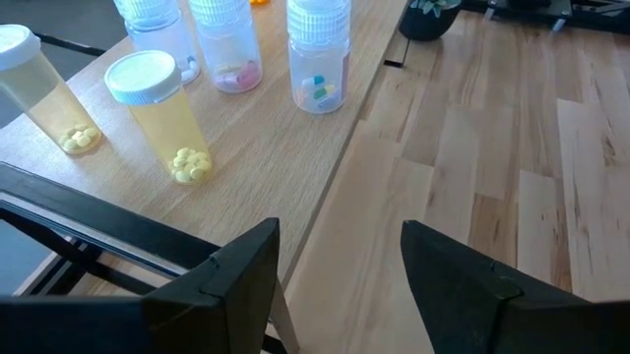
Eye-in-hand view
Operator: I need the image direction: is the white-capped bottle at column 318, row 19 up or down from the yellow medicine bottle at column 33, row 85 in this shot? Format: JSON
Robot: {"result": "up"}
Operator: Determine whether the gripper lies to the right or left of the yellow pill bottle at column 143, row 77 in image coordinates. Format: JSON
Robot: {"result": "right"}
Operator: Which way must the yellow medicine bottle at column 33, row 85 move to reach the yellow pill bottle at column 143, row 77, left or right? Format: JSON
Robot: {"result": "right"}
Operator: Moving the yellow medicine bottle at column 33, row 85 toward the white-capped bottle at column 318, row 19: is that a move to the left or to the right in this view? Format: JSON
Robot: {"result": "right"}
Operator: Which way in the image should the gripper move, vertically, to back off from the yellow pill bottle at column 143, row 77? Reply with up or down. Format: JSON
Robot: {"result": "down"}
